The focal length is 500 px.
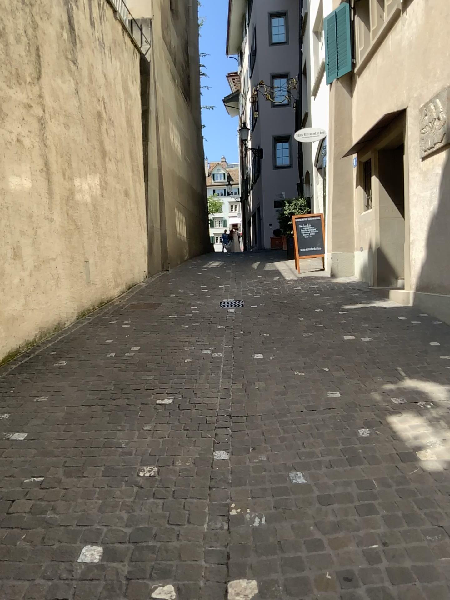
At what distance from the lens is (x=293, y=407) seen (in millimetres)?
3533

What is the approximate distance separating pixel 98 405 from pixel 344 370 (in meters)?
2.02

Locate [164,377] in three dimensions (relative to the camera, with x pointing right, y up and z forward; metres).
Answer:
(-0.52, -0.67, 4.21)

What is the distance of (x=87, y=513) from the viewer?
7.89ft

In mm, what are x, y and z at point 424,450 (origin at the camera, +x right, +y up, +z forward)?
(1124, -860, 2820)

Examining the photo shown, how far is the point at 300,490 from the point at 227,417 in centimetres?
98

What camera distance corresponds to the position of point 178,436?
10.4ft

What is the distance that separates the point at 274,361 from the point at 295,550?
2.49m

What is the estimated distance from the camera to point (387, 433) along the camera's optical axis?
304cm

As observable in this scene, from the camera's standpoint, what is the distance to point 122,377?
422cm

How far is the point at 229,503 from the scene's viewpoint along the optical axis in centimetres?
246

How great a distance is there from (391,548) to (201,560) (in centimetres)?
79

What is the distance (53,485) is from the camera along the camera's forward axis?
8.68ft

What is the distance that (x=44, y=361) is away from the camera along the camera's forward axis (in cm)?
476

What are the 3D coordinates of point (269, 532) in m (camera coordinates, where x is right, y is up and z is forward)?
(0.20, -1.05, 2.24)

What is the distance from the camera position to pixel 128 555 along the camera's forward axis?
2.12m

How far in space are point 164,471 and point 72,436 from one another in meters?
0.77
